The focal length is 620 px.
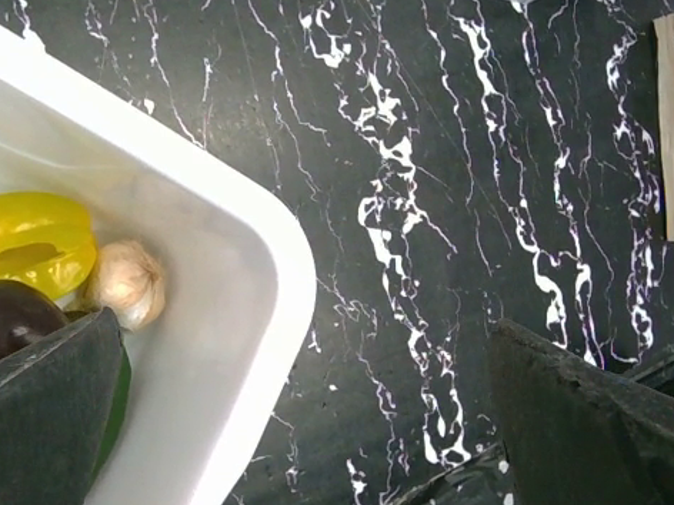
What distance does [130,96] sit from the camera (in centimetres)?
35.6

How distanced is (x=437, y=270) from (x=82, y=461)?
0.365m

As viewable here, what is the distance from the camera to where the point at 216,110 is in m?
0.381

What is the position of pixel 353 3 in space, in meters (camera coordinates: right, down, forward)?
(0.011, -0.174, 0.428)

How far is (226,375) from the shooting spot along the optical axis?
0.828 ft

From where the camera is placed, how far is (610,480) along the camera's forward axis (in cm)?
8.7

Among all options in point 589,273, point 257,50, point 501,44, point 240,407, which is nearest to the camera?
point 240,407

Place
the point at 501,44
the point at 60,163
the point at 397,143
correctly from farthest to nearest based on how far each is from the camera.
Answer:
the point at 501,44 > the point at 397,143 > the point at 60,163

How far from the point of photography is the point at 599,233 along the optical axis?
548 mm

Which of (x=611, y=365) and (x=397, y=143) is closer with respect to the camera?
(x=397, y=143)

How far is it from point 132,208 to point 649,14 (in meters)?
0.522

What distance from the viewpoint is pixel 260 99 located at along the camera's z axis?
39.6 cm

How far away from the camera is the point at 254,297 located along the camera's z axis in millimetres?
259

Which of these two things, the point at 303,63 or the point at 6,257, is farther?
the point at 303,63

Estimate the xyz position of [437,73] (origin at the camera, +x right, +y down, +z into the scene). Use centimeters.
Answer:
(7.5, -13.4, 46.4)

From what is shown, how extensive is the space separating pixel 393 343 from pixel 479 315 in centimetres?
8.1

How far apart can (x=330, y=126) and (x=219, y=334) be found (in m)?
0.194

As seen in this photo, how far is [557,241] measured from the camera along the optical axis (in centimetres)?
52.4

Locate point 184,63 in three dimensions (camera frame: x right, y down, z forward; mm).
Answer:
(-93, -116, 371)

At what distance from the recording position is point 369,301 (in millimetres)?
435

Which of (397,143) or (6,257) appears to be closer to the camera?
(6,257)

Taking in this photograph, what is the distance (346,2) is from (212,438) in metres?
0.315

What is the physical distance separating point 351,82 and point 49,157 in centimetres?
22.2
